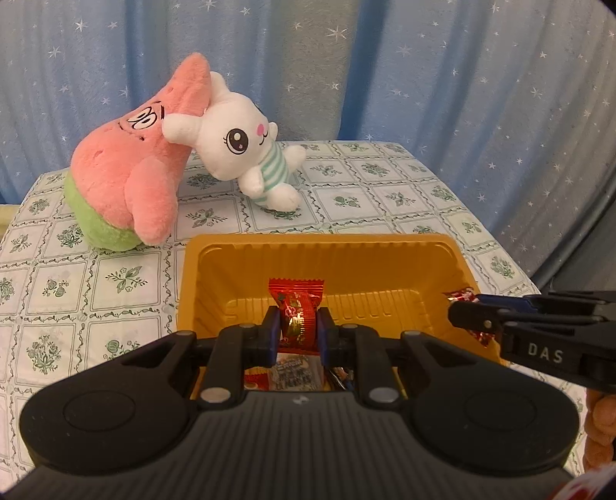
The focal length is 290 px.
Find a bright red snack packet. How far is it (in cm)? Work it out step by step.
Position in the image: (297, 308)
Opposite edges: (293, 353), (296, 279)
Span in the image = sqrt((296 - 293)^2 + (353 - 279)^2) = 74 px
Physical span ≈ 4.1 cm
Distance = focal length * physical span / span in the image = 290 * 4.1 / 74 = 16.1 cm
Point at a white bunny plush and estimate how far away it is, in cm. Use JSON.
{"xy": [246, 158], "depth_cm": 30.9}
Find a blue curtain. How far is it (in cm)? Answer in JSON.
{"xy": [424, 77], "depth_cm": 51.9}
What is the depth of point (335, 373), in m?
0.211
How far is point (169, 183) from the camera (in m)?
0.255
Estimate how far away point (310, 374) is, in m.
0.197
